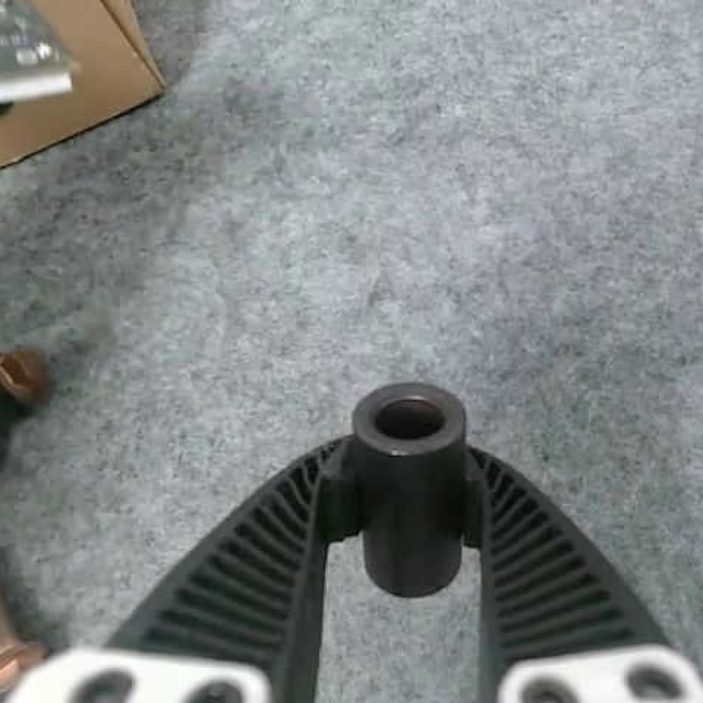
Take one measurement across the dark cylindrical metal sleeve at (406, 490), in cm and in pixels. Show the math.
Physical span ≈ 1.8 cm
Opposite edges: (359, 490), (465, 490)
Apparent span = 465 - 359 = 106 px
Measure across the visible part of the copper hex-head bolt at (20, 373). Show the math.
Physical span ≈ 1.7 cm
Opposite edges: (7, 391), (36, 354)
Apparent span = sqrt((36 - 7)^2 + (391 - 354)^2) = 47 px
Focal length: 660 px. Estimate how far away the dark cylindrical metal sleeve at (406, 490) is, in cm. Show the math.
Distance = focal length * physical span / apparent span = 660 * 1.8 / 106 = 11.2 cm
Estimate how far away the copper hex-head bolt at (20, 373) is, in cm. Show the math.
Distance = focal length * physical span / apparent span = 660 * 1.7 / 47 = 23.9 cm
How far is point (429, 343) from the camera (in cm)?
23.2
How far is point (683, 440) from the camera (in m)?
0.21
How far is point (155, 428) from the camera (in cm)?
23.1
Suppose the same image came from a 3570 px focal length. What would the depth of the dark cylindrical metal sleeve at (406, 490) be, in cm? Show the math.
Distance = focal length * physical span / apparent span = 3570 * 1.8 / 106 = 60.6 cm
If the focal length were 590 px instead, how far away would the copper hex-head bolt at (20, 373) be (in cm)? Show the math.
Distance = focal length * physical span / apparent span = 590 * 1.7 / 47 = 21.3 cm
